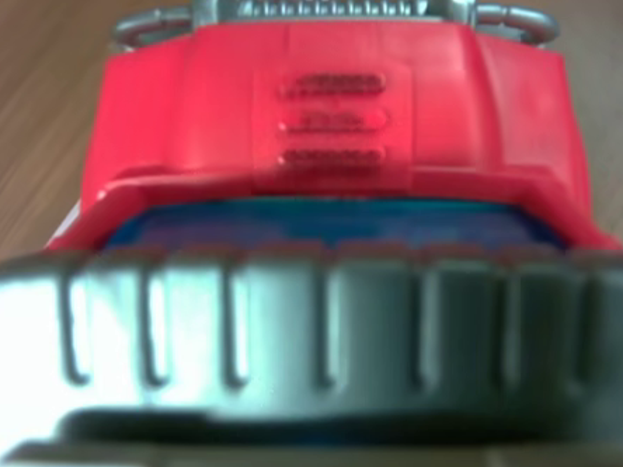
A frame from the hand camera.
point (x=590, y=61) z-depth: 11.4 inches
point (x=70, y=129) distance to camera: 14.2 inches
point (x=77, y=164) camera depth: 14.0 inches
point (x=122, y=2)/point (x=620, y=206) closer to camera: point (x=620, y=206)
